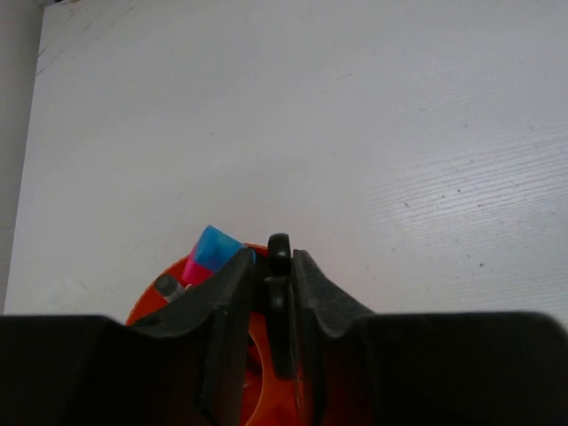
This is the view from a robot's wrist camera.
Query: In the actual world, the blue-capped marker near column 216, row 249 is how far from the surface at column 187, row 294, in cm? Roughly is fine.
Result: About 10 cm.
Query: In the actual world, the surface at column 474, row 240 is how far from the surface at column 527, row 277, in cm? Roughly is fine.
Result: About 4 cm.
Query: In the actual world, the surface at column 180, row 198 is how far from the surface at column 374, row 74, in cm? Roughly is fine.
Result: About 23 cm.
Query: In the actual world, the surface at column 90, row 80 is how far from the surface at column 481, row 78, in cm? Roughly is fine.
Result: About 44 cm.
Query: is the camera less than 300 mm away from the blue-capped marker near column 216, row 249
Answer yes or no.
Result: Yes
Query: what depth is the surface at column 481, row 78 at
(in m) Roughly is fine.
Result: Depth: 0.31 m.
